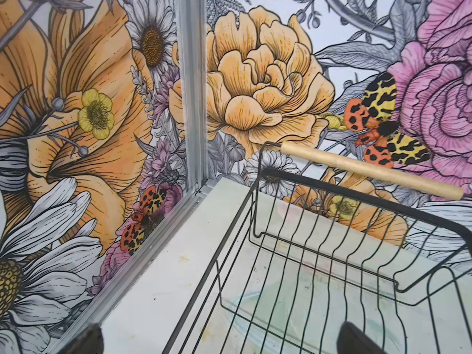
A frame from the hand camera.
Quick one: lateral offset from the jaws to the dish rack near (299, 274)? Right: 0.152 metres
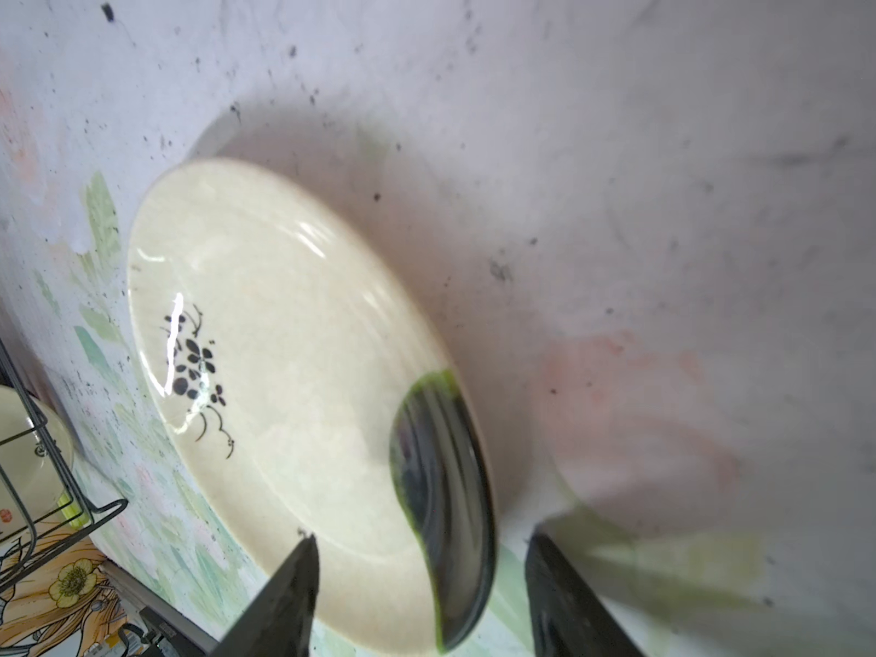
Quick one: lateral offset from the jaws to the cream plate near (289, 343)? Left: 0.041 metres
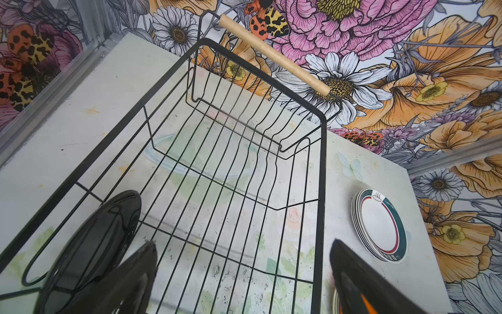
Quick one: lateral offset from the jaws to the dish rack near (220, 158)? Left: 0.052 metres
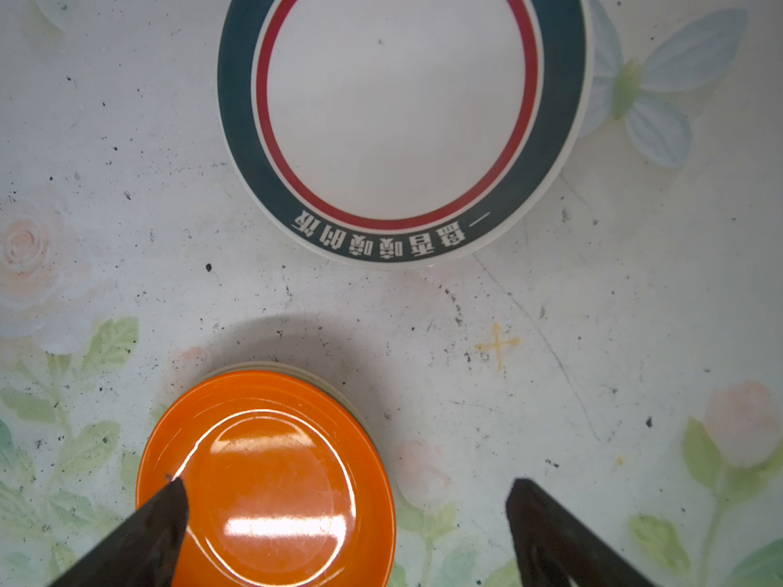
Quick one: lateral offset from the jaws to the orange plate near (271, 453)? Left: 0.045 metres
